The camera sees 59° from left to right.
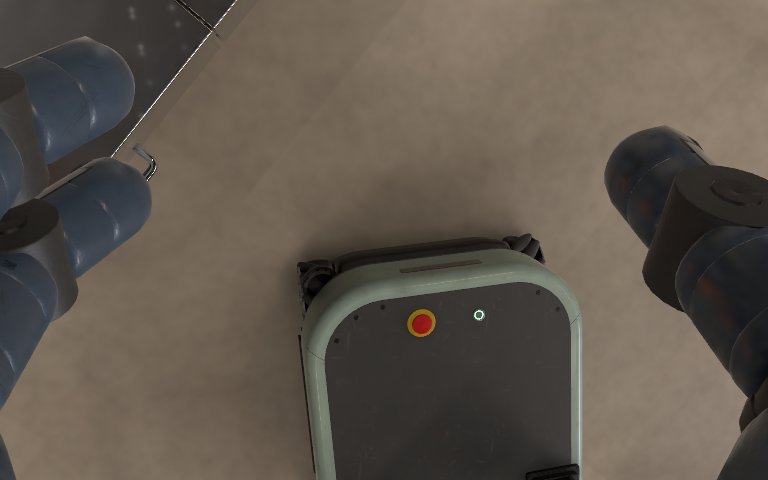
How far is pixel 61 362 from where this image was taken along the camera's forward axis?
1.28 metres

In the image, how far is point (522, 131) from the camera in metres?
1.35

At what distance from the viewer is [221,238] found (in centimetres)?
128.5

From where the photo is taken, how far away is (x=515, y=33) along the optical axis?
1.30 m

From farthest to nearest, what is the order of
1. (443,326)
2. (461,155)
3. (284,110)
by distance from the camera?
(461,155)
(284,110)
(443,326)

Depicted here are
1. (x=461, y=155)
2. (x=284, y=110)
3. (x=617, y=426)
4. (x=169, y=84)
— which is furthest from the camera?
(x=617, y=426)

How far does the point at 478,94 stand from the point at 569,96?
0.19 metres

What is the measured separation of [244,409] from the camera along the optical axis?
4.513 feet

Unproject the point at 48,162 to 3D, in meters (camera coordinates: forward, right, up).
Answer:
(0.107, -0.052, 0.012)

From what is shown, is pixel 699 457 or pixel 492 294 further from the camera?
pixel 699 457

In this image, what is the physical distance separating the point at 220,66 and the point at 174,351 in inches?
21.47

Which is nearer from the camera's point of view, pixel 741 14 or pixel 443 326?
pixel 443 326

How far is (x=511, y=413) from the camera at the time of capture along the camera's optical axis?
1.19m

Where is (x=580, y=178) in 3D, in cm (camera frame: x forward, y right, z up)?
(139.5, 40.0, 12.5)

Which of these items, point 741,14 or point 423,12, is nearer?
point 423,12

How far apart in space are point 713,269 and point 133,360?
1340 millimetres

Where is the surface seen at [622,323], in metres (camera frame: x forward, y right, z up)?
(1.495, 0.521, -0.182)

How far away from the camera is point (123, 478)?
1.36 metres

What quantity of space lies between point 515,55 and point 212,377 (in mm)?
858

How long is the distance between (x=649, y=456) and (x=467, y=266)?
0.81m

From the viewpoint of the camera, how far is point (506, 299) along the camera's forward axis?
3.736ft

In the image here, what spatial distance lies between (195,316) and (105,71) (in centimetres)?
125.3

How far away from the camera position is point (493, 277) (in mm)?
1127
